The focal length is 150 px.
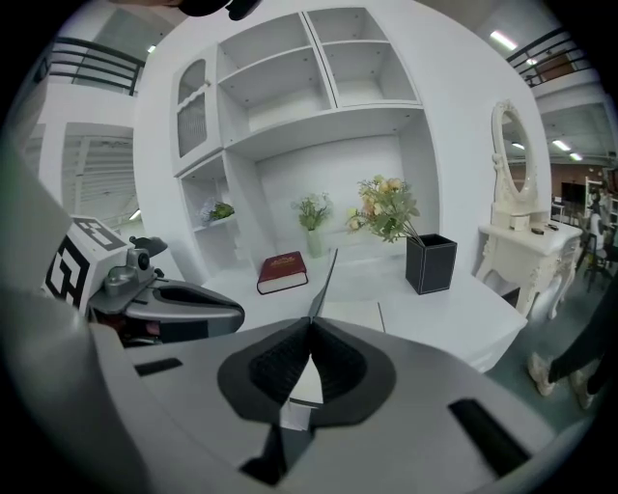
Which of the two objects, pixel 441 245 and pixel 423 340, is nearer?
pixel 423 340

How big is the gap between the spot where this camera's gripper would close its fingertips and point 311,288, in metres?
0.33

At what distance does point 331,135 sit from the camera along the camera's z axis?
51.9 cm

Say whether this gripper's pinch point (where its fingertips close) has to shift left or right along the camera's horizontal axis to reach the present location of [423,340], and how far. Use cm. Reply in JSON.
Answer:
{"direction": "right", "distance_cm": 20.0}

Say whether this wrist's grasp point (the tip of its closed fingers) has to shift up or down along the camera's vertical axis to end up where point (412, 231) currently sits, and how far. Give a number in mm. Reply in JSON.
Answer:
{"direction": "up", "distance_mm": 95}

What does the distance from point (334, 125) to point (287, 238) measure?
558mm

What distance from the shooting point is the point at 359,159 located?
0.60 meters

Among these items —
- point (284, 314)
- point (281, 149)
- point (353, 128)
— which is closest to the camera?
point (284, 314)

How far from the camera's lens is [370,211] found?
14.03 inches

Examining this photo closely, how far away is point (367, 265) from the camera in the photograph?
48.5 centimetres

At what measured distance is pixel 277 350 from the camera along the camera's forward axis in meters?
0.06

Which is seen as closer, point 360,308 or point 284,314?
point 360,308

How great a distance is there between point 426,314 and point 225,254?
87.6 cm

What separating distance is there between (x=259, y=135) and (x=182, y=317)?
1.803 ft

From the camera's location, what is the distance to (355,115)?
371 mm

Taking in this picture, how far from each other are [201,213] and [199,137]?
0.31 metres

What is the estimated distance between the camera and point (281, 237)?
76.9 centimetres

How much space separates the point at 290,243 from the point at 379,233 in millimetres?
492

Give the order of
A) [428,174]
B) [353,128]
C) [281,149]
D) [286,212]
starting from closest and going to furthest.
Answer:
[428,174] → [353,128] → [281,149] → [286,212]

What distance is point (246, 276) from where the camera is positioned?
1.933 feet

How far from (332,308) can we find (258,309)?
8.08 inches

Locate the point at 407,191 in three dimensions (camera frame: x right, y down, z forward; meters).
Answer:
(0.267, -0.156, 0.352)

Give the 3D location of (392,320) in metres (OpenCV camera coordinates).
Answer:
(0.161, 0.148, 0.254)

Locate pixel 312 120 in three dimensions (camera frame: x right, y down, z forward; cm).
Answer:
(0.0, -40.5, 37.9)

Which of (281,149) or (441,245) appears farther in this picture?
(281,149)

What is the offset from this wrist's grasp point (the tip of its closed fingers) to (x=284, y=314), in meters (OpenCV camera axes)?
(-0.063, 0.114, 0.235)

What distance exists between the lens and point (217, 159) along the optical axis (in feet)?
1.49
